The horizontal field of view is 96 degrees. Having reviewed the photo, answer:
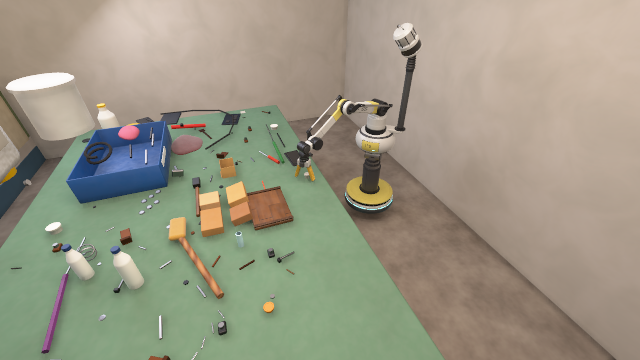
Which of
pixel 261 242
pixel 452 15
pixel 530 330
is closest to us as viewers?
pixel 261 242

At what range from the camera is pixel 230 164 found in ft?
7.371

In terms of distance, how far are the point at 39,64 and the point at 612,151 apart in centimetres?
519.4

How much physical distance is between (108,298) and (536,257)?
273.8 centimetres

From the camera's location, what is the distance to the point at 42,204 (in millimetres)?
1920

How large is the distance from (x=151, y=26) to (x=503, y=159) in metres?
3.982

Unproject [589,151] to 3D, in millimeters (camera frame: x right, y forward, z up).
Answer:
(1591, 1701, 168)

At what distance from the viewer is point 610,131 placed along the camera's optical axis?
5.215ft

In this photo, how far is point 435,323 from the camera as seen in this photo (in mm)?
2002

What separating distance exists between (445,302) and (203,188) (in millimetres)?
1950

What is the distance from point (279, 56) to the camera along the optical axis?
4.103 m

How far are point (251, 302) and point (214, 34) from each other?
11.568 ft

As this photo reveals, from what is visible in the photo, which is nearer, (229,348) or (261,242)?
(229,348)

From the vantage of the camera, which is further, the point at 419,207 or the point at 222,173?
the point at 419,207

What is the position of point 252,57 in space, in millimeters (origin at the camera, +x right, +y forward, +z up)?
(-934, 3986, 1694)

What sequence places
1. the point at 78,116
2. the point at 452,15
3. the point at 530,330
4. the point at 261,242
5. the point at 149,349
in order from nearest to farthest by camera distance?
1. the point at 149,349
2. the point at 261,242
3. the point at 530,330
4. the point at 452,15
5. the point at 78,116

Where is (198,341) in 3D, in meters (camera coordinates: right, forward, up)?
(-0.506, 1.200, -0.672)

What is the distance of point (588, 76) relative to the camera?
1.631m

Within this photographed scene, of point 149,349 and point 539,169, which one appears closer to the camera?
point 149,349

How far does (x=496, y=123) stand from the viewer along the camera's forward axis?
2.240m

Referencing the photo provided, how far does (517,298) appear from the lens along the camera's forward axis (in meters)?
2.151

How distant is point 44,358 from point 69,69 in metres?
3.505

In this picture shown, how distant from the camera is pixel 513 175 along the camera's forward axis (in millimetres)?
2196
